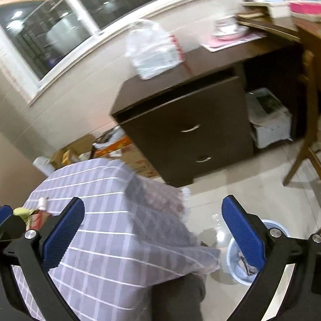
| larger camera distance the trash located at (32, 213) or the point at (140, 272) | the trash located at (32, 213) |
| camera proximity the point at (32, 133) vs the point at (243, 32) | the point at (243, 32) |
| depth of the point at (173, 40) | 67.9 cm |
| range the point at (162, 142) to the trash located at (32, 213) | 66.7 cm |
